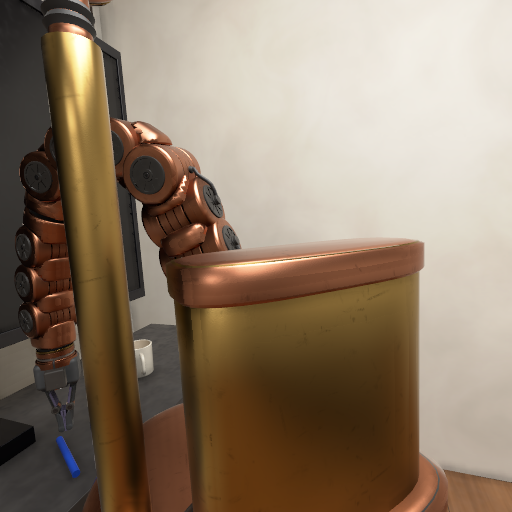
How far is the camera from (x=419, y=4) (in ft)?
3.789

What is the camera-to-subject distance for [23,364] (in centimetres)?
124.1

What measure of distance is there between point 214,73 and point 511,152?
1286 mm

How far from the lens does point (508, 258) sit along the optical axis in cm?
116.1

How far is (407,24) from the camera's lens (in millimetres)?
1176

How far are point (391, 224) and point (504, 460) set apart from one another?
107.3 cm

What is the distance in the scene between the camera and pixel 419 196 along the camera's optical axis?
123.5 cm

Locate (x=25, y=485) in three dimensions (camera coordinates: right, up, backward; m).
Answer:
(-0.433, -0.431, -0.572)

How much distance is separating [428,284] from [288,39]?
1.210m

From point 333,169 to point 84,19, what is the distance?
1173 millimetres

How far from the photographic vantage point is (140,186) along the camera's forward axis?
17.15 inches

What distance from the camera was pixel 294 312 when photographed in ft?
0.749

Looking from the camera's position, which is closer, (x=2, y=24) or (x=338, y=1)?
(x=2, y=24)

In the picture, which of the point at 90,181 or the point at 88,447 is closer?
the point at 90,181

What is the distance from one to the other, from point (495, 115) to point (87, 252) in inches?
56.18

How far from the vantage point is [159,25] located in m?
1.524

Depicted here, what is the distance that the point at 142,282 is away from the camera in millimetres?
1111

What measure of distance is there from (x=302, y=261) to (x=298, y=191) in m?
1.221

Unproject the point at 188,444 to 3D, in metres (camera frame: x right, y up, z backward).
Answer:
(-0.058, -0.161, -0.260)

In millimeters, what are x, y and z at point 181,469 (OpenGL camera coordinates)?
(-106, -304, -433)

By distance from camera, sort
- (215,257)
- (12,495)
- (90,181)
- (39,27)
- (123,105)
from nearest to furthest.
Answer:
1. (215,257)
2. (90,181)
3. (12,495)
4. (39,27)
5. (123,105)

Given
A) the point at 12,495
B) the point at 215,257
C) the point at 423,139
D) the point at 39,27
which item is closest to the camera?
the point at 215,257
